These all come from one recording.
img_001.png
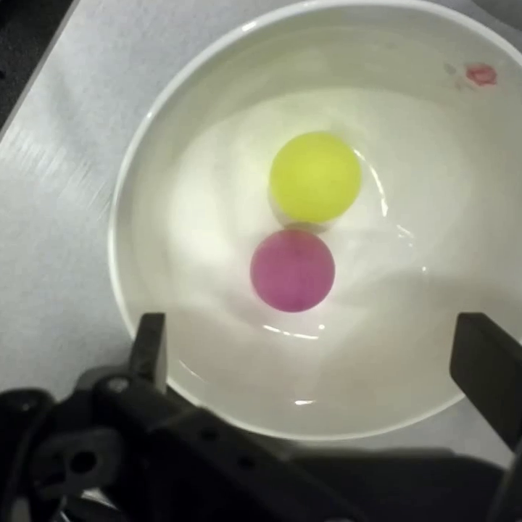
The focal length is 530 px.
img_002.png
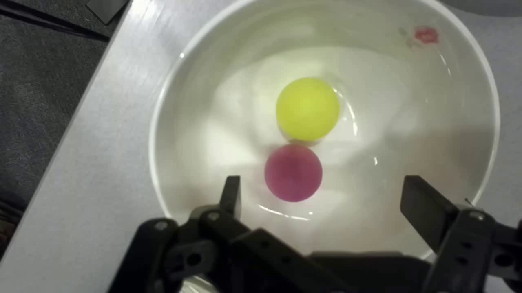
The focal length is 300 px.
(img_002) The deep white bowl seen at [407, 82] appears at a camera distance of 17.9 cm.
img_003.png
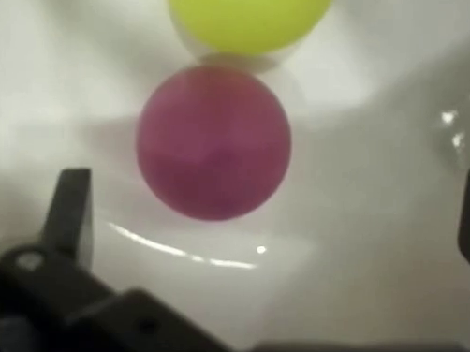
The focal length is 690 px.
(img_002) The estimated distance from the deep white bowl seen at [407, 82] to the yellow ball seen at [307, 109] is 6.3 cm.
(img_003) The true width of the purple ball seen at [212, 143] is 4.0 cm.
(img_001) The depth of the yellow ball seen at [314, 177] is 22.3 cm.
